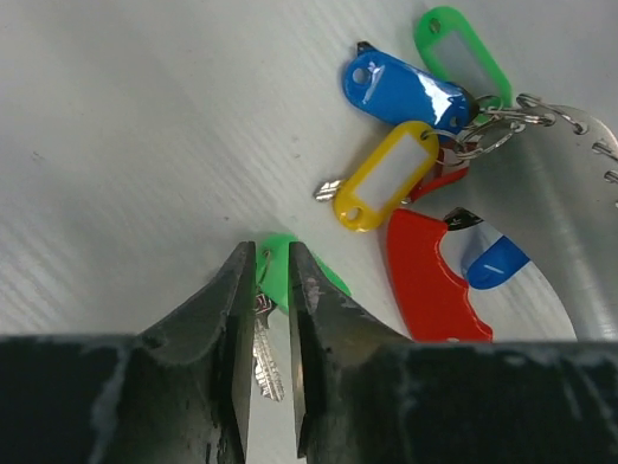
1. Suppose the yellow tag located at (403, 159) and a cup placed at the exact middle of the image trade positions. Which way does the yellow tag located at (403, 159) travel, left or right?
Left.
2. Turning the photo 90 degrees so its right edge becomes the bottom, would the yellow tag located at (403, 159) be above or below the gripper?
Below.
